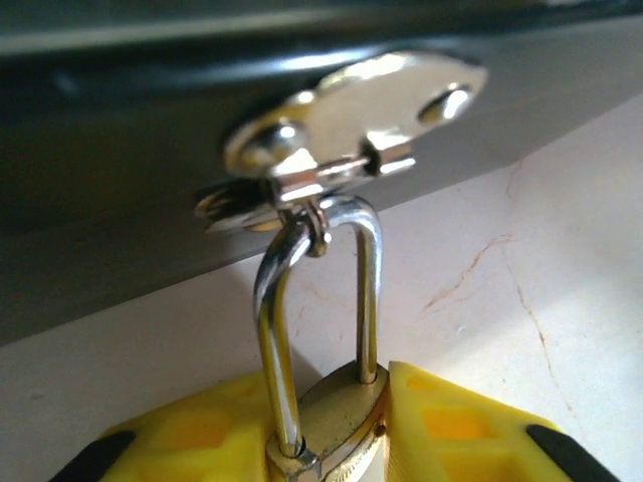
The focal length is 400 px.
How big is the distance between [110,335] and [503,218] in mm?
127

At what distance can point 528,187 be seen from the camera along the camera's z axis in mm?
147

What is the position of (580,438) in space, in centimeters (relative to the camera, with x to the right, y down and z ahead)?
(8.4, 6.5, 12.7)

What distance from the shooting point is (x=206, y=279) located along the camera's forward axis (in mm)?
101

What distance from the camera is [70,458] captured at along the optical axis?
3.26 inches

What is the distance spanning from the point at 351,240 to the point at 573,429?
0.10 meters

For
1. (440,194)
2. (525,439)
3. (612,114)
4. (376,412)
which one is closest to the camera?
(525,439)

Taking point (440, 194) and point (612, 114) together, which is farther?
point (612, 114)

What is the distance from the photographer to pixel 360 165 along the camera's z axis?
0.05 m

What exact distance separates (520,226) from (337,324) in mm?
80

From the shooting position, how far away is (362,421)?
7.8cm

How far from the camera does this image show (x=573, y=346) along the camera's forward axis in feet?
0.45

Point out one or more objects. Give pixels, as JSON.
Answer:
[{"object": "hasp", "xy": [352, 110]}]

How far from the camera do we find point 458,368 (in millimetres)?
119

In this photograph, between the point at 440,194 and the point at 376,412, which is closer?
the point at 376,412

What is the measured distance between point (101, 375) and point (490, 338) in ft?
0.36

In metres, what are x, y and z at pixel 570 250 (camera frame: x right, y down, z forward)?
(0.093, 0.004, 0.146)

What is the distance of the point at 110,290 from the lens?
0.250 feet
